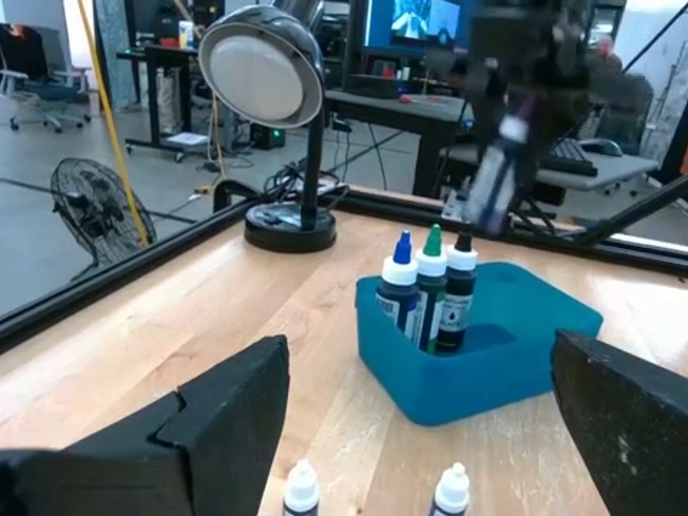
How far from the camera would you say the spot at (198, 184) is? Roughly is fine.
approx. 127 in
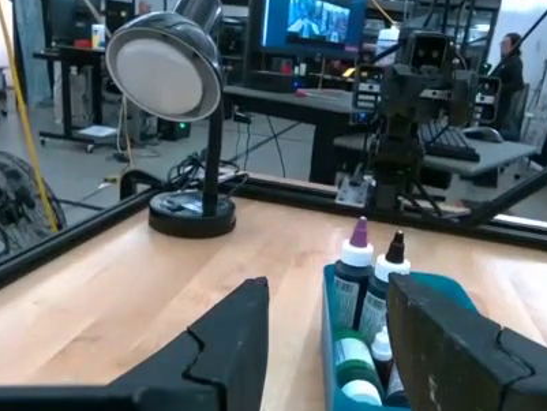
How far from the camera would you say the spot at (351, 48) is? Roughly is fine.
approx. 62 in
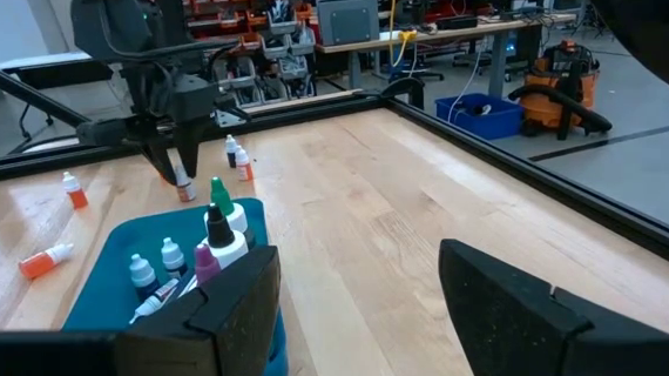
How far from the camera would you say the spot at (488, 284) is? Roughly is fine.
approx. 3 in
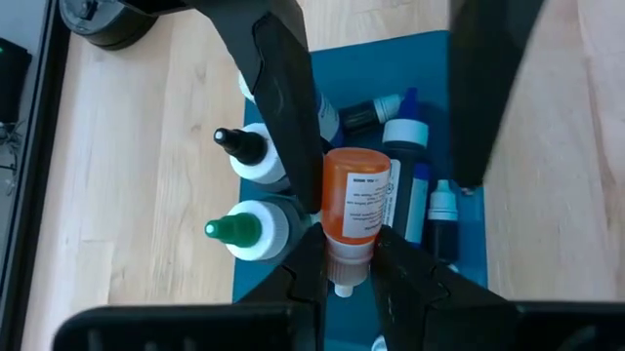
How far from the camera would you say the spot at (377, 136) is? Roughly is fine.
approx. 9 in
